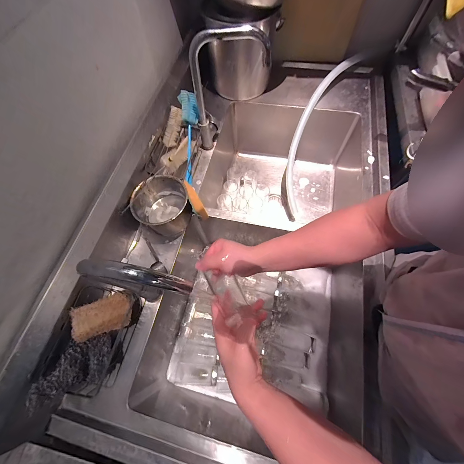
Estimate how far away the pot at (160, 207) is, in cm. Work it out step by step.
Endpoints: (170, 175), (170, 240)
Physical size ≈ 18.9 cm
Size in pixels = 240 − 175 = 65 px
Focal length ≈ 210 px
Depth = focal length × physical size / size in pixels = 210 × 18.9 / 65 = 61.1 cm
